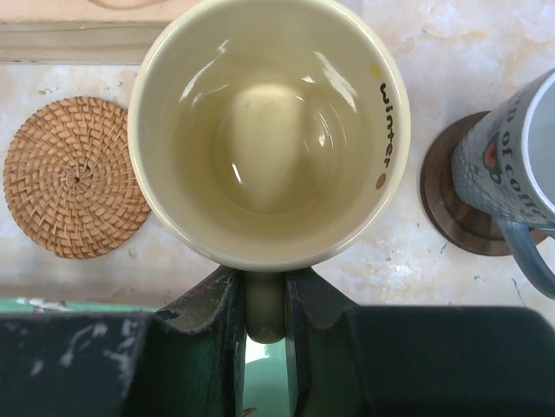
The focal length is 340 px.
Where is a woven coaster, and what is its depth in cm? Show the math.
Pixel: (74, 197)
Opposite edges: (53, 102), (90, 257)
Apparent size = √((90 - 53)² + (257 - 102)²) = 159 px
Actual size ≈ 10.7 cm
Distance from the camera = focal length · actual size / apparent size = 340 · 10.7 / 159 = 22.9 cm
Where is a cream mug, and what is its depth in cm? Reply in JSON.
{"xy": [269, 129], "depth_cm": 13.6}
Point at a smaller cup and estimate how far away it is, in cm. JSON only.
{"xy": [501, 164], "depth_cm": 13.6}
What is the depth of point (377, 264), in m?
0.218
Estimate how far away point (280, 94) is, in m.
0.133
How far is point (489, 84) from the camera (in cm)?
21.5
